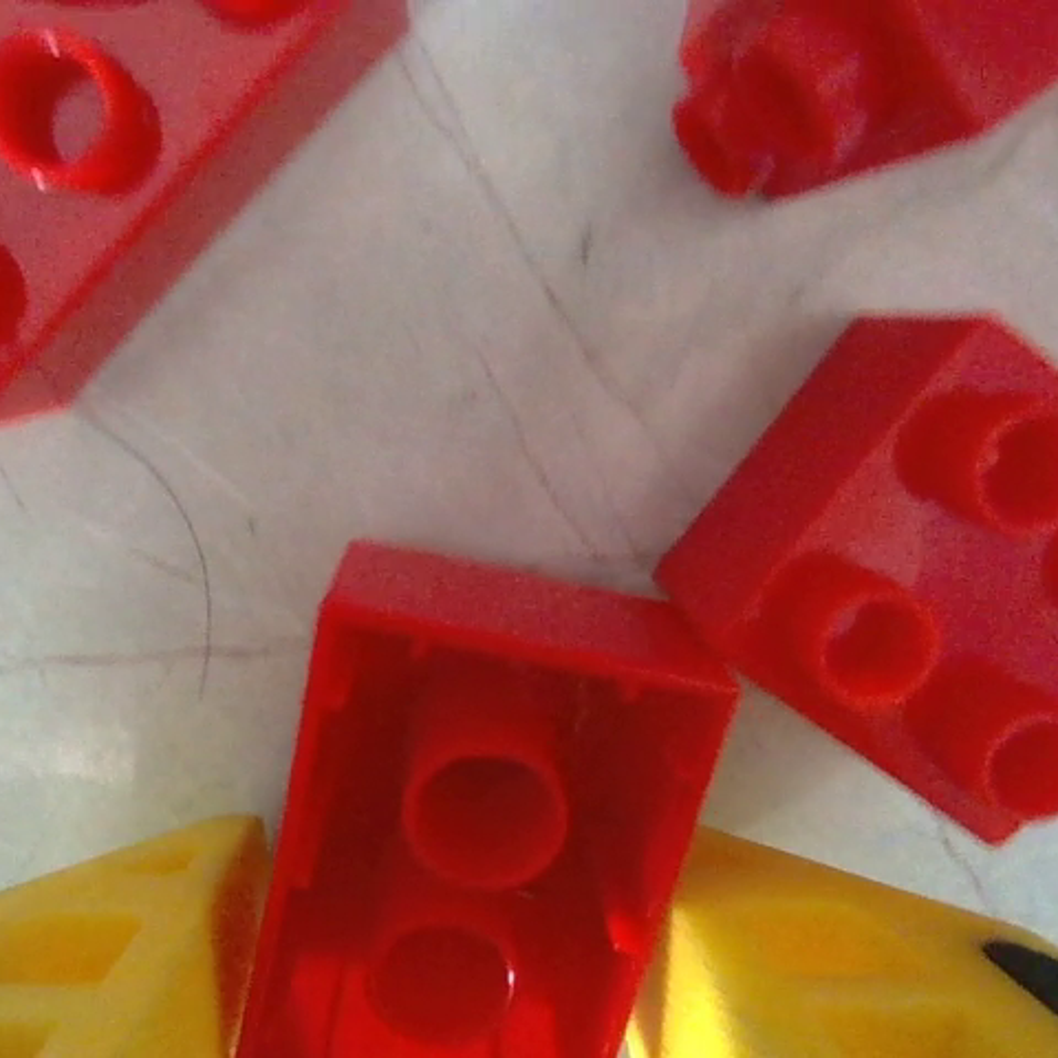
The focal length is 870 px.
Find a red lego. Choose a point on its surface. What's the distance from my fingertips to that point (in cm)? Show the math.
Where the fingertips would meet: at (435, 858), depth: about 9.3 cm
Red lego: at (512, 732), depth: about 7.1 cm
Forward = object depth - fingertip depth = 7.1 - 9.3 = -2.2 cm
Right of the fingertips: about 0.6 cm
Down from the fingertips: about -1.9 cm
Distance = sqrt(forward^2 + right^2 + down^2) = sqrt((-2.2)^2 + 0.6^2 + (-1.9)^2) = 3.0 cm
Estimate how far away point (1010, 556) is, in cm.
6.4
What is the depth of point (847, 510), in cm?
6.5
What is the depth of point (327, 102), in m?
0.073
